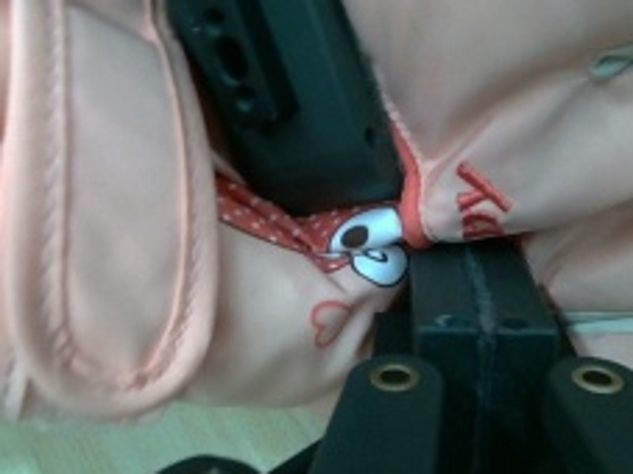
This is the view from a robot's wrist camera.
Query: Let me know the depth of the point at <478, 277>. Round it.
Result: Roughly 8 centimetres.
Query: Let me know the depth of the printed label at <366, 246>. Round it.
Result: Roughly 9 centimetres.
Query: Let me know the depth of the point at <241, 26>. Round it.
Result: Roughly 8 centimetres.
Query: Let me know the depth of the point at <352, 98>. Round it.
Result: Roughly 7 centimetres.
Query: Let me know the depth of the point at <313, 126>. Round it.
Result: Roughly 7 centimetres.
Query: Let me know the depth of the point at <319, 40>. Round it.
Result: Roughly 8 centimetres.
